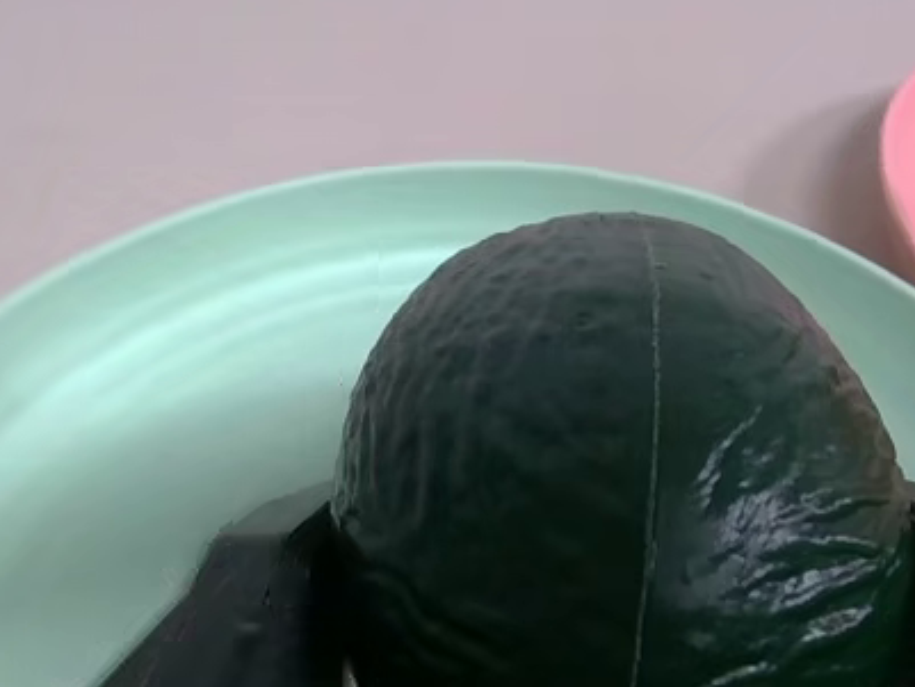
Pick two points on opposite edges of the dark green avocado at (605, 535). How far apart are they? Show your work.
Actual span ≈ 5.0 cm
Edges: (350, 561), (906, 505)
Span in the image = √((906 - 350)² + (561 - 505)²) = 559 px
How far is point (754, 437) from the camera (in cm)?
7.3
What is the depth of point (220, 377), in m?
0.180
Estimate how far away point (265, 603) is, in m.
0.072
